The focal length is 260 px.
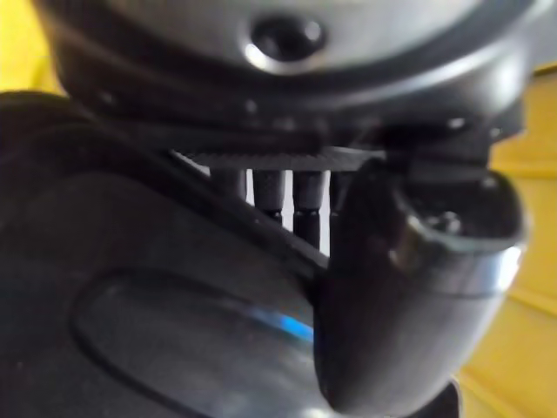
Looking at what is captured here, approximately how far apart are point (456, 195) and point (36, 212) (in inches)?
4.37

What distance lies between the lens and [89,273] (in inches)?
3.30

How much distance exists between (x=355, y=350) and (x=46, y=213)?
97 millimetres

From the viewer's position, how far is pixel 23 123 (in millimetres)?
73

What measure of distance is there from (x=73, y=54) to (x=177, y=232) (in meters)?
0.055

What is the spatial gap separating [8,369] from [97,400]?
0.027 meters

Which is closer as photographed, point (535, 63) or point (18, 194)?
point (535, 63)

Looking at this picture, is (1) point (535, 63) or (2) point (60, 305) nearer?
(1) point (535, 63)

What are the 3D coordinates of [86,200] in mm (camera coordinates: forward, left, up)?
(81, 64, 7)

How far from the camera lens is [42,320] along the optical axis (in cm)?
7.9

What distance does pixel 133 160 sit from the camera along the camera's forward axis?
82mm

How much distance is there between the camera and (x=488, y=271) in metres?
0.046

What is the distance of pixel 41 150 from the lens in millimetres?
75

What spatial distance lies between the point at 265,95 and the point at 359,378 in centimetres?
6.8

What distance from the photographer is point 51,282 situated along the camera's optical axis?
8.0cm

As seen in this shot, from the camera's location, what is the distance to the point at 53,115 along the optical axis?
0.075 metres

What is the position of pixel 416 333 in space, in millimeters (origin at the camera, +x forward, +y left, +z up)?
(53, -26, -22)

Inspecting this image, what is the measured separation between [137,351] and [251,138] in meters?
0.081

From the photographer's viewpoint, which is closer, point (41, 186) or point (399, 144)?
point (399, 144)

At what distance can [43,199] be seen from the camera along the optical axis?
3.02 inches

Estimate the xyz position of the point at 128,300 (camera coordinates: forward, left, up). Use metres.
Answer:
(0.086, 0.054, -0.026)
